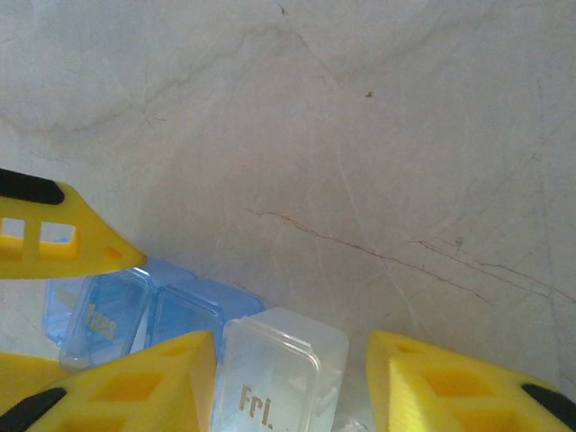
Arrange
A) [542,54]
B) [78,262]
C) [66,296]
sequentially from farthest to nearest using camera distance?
1. [66,296]
2. [78,262]
3. [542,54]

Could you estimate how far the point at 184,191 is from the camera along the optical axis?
0.133m

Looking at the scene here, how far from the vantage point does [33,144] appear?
0.630ft

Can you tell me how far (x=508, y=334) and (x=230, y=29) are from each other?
4.84 inches

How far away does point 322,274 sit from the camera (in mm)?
104

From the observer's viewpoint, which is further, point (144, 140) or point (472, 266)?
point (144, 140)

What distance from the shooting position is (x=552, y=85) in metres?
0.076

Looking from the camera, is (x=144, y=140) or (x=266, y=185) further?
(x=144, y=140)

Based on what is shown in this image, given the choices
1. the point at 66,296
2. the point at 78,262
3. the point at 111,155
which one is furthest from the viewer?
the point at 111,155

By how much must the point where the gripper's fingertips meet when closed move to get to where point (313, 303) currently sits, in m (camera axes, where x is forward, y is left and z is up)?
(0.012, -0.007, 0.009)

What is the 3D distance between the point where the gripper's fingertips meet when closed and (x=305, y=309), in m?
0.016

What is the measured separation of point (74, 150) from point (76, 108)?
2.1 cm

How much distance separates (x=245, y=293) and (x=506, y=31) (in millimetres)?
100

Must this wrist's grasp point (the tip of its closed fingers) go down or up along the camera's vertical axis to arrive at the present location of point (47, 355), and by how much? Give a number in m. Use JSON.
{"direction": "down", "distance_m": 0.037}

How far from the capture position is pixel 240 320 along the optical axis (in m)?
0.093

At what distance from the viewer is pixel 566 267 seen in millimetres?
75

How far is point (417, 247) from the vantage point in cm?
9.0

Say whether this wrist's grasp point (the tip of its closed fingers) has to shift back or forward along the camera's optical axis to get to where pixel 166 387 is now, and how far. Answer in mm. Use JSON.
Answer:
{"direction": "back", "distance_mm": 29}

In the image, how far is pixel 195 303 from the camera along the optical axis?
102 mm

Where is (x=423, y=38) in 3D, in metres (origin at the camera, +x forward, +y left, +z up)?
(0.090, -0.036, 0.046)

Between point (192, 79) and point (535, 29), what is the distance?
10.5cm

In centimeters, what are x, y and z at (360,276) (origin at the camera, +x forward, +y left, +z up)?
(9.8, -2.1, -1.6)

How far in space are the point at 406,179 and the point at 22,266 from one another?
102 millimetres

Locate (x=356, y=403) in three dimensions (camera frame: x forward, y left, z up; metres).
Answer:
(0.098, -0.020, -0.052)

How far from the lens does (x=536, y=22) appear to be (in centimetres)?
7.8

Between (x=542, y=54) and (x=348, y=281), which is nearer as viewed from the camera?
(x=542, y=54)

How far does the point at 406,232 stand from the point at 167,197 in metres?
0.090
